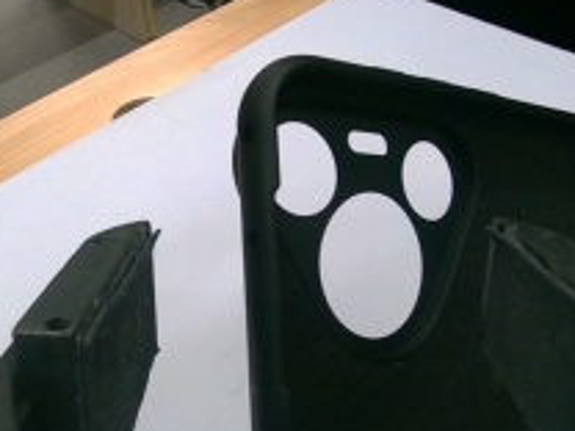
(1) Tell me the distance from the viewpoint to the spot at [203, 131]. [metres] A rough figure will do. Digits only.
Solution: 0.41
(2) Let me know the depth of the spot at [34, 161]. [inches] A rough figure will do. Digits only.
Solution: 17
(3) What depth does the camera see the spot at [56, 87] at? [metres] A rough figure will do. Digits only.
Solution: 1.55
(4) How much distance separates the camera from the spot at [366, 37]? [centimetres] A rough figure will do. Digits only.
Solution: 49
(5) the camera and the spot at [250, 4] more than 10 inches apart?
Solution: Yes.
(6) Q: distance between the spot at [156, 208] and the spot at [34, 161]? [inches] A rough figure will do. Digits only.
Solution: 5
